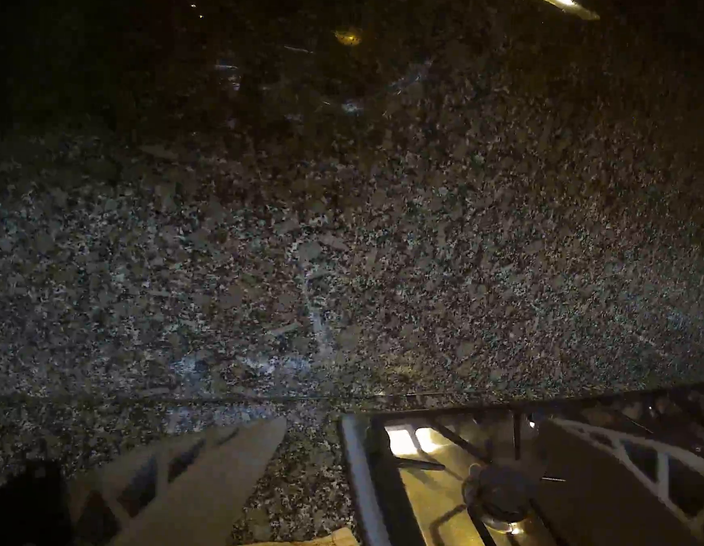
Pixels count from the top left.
Query: I want to know how far pixel (82, 339) is from the camera.
Result: 40.5 centimetres
Query: Judging by depth only, is pixel (465, 68) nearer to the viewer than pixel (506, 254)? Yes or no?
Result: Yes
Query: Is pixel (473, 436) at less than 100 centimetres from the camera? Yes or no?
Result: Yes
Query: Which of these is closer to the viewer: pixel (490, 526) or pixel (146, 355)?
Result: Pixel (490, 526)
Query: Depth of pixel (567, 61) from the viewer?
Result: 39.7 centimetres
